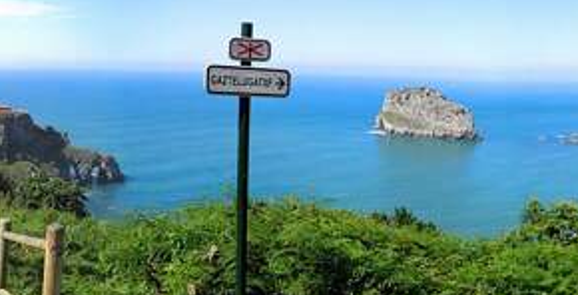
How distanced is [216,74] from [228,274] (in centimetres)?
241

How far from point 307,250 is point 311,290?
0.39 metres

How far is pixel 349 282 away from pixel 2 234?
3.57m

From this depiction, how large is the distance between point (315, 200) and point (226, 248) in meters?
2.94

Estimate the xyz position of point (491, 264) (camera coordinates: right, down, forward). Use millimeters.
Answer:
(2241, 1294, 7380)

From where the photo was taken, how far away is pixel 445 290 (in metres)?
6.33

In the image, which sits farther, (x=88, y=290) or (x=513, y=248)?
(x=513, y=248)

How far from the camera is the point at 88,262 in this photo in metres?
7.76

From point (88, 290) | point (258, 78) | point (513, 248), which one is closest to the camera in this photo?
point (258, 78)

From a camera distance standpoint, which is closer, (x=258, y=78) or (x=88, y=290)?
(x=258, y=78)

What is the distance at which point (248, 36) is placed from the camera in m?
4.76

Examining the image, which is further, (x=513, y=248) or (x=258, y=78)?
(x=513, y=248)

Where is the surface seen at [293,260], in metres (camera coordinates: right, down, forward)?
(0.05, 1.05, 6.22)

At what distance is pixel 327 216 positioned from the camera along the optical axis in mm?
8468

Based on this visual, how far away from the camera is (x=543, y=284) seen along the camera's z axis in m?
6.55

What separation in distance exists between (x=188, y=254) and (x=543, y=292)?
3.51 metres

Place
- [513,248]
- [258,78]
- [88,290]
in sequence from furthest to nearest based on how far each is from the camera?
1. [513,248]
2. [88,290]
3. [258,78]

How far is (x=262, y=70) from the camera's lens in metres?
4.71

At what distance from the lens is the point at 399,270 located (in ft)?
21.0

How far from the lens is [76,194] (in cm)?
4826

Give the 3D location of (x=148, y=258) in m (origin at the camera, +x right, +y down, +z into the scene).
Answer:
(-1.48, 1.17, 7.08)

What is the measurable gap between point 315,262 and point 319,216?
202 cm

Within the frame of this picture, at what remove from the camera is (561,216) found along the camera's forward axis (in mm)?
17038
